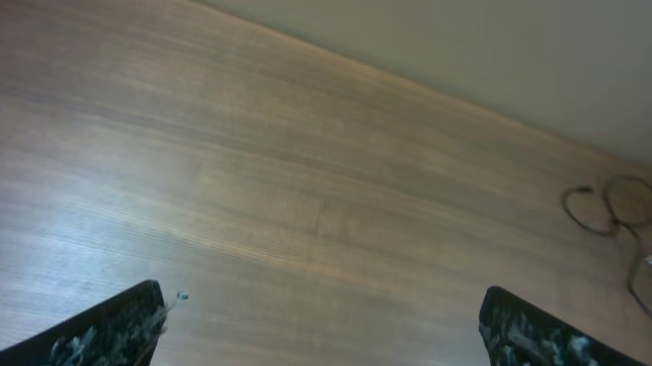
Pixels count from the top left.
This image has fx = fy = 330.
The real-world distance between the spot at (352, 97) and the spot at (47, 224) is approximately 428 millimeters.
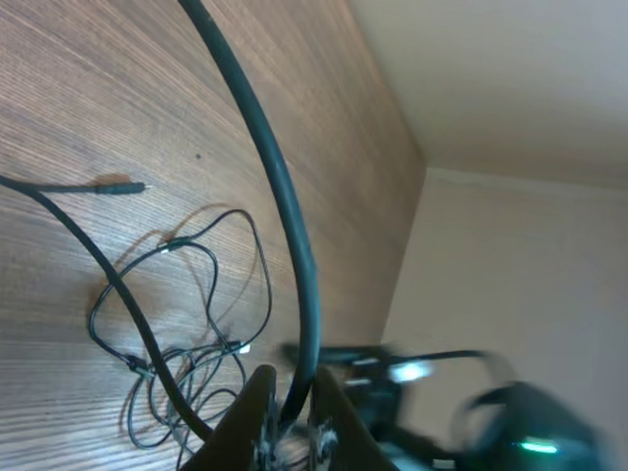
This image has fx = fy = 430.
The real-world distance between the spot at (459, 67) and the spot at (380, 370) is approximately 513 millimeters.
